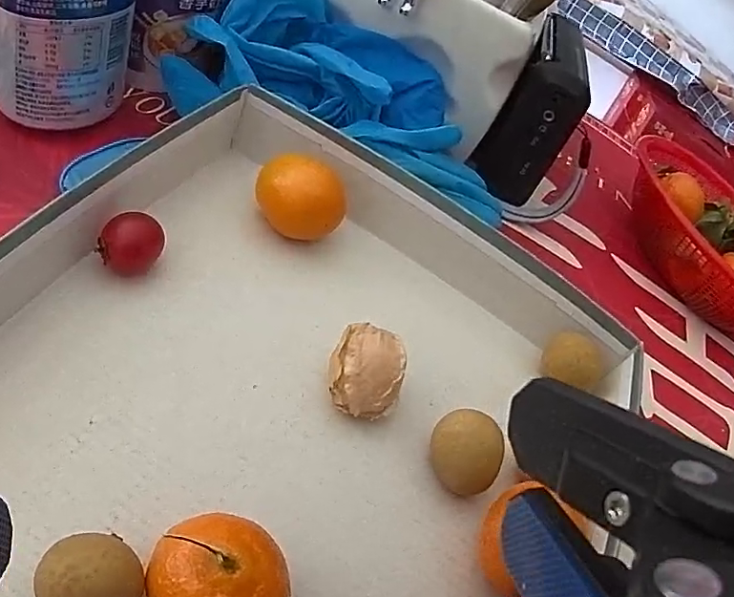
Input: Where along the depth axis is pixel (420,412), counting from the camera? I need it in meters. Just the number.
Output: 0.208
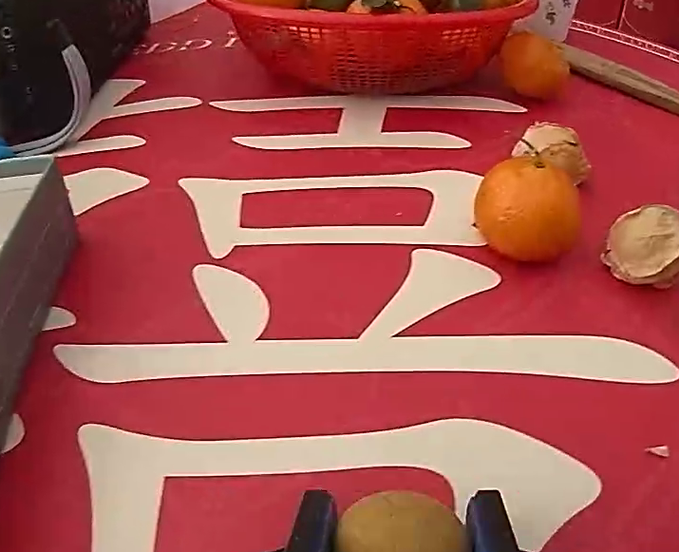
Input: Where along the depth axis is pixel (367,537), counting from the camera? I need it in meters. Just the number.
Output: 0.098
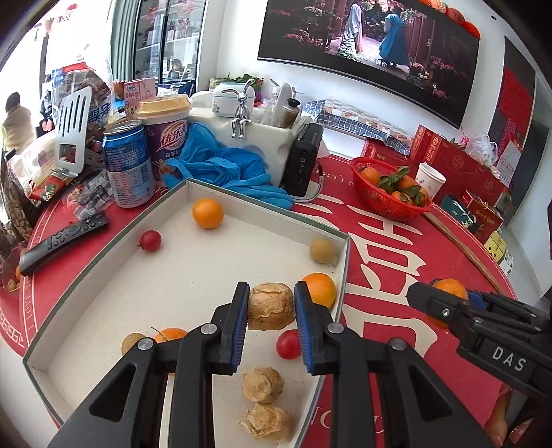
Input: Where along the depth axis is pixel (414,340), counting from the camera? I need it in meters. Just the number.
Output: 0.167
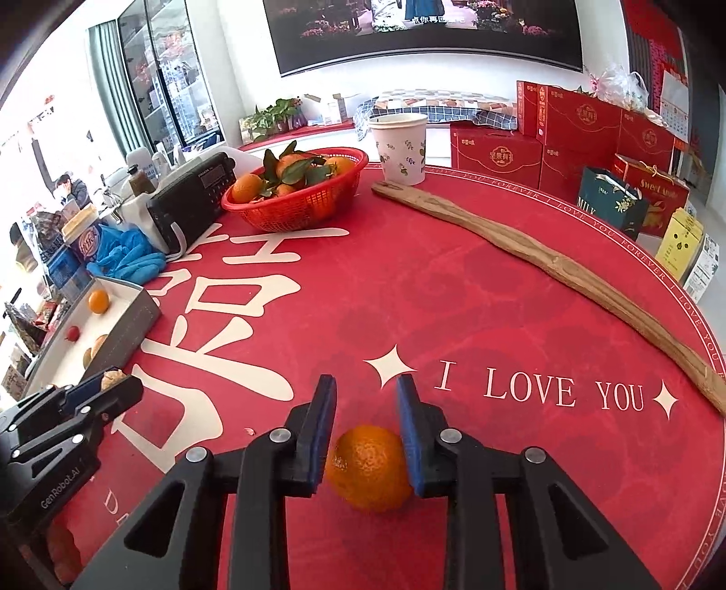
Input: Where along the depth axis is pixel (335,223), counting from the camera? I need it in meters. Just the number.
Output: 0.276
